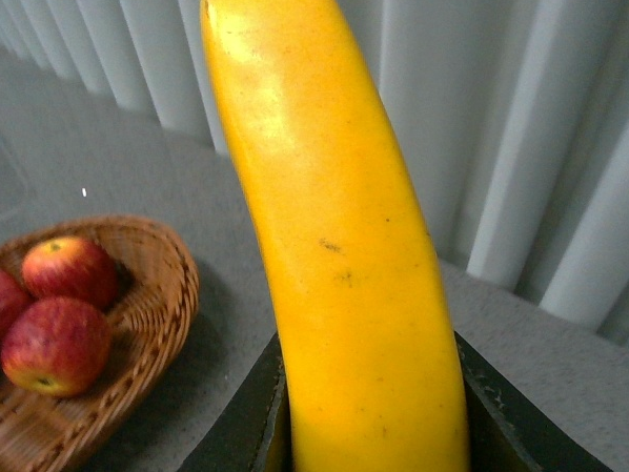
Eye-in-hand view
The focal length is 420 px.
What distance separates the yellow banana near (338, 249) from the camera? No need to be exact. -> 3 in.
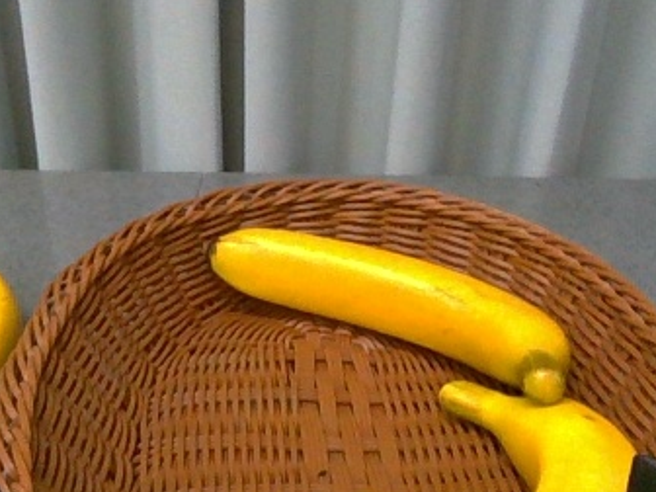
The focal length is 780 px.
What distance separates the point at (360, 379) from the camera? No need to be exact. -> 14 in.
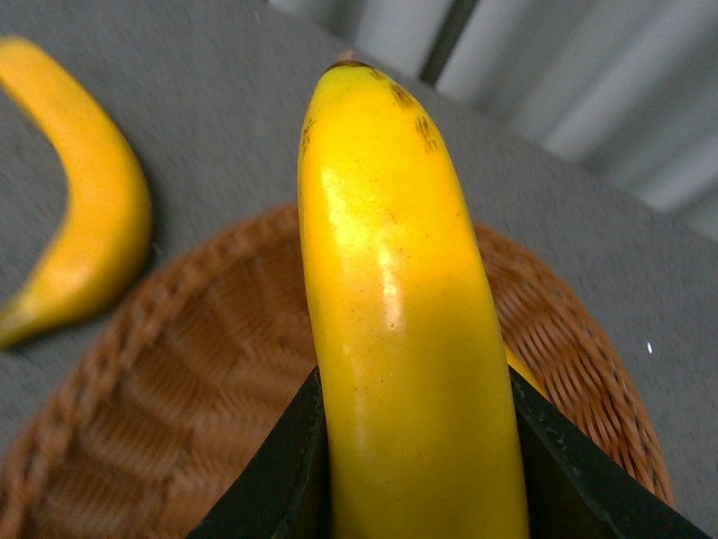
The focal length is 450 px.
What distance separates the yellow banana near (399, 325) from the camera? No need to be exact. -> 3 in.
